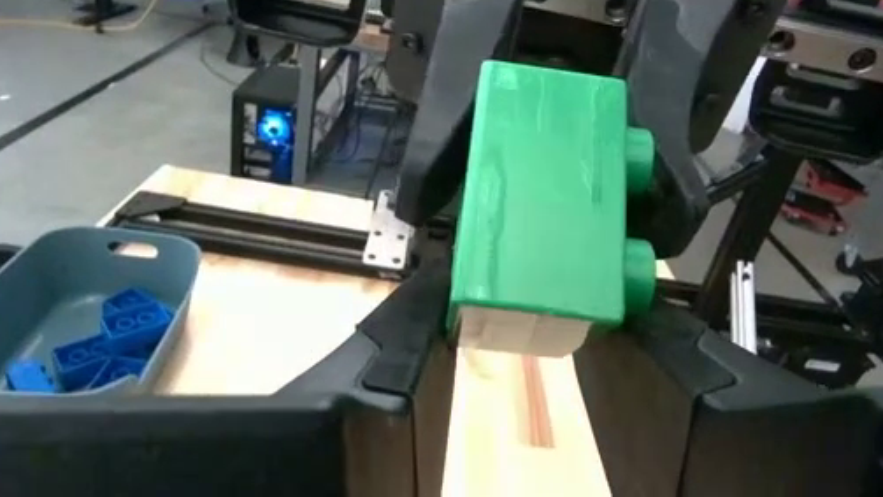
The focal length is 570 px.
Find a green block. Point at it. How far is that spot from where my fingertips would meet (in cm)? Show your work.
Where the fingertips would meet: at (509, 287), depth: about 11.0 cm
Green block: at (550, 271), depth: about 7.0 cm
Forward = object depth - fingertip depth = 7.0 - 11.0 = -4.0 cm
Right of the fingertips: about 0.1 cm
Down from the fingertips: about -0.9 cm
Straight-line distance = sqrt(forward^2 + right^2 + down^2) = sqrt((-4.0)^2 + 0.1^2 + (-0.9)^2) = 4.1 cm
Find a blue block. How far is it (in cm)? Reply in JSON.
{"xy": [83, 355], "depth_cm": 47.5}
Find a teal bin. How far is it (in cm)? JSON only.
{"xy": [32, 311], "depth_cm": 51.5}
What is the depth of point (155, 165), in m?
2.553
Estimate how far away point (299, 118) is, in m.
2.237
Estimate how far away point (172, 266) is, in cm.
57.5
